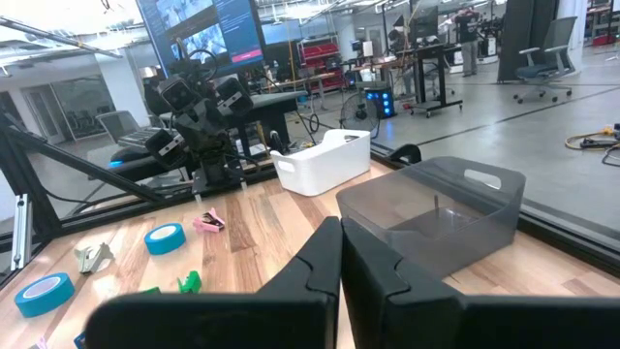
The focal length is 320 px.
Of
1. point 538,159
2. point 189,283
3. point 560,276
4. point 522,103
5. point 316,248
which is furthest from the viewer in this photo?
point 522,103

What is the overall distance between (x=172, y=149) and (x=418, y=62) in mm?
4506

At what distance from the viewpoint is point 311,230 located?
19.76 inches

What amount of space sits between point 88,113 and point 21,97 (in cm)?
65.1

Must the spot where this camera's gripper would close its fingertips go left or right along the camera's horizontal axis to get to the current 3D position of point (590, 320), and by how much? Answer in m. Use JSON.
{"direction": "right", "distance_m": 0.021}

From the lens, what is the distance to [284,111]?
126.0 centimetres

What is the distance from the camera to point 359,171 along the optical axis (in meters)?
0.677

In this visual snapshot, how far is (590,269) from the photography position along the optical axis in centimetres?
31.8

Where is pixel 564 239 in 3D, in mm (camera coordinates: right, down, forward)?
(282, 71, 348)

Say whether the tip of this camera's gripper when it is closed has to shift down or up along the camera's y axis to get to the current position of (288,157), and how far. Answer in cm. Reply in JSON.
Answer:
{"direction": "up", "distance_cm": 5.5}

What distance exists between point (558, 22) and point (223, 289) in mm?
5544

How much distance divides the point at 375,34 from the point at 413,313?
16.404 feet

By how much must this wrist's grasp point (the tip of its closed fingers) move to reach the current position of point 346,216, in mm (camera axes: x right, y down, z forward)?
(33, 31, 281)

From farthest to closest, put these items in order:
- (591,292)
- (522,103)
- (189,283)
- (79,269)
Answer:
(522,103), (79,269), (189,283), (591,292)

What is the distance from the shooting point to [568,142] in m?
2.821

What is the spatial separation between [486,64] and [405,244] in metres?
6.073

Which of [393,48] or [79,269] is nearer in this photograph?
[79,269]

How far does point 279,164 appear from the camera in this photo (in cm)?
66.0

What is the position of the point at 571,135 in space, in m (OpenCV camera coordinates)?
(2.488, -0.394, 2.985)

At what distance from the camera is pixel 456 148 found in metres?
3.175

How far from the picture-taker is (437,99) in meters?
4.772

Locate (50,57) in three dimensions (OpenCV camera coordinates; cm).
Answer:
(-299.1, -136.3, 358.4)

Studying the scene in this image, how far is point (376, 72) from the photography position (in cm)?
456.9

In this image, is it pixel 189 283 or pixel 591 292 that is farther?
pixel 189 283

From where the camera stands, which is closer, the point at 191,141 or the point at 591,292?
the point at 591,292

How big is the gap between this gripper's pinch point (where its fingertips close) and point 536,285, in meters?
0.309

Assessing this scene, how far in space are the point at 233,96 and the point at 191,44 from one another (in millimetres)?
749
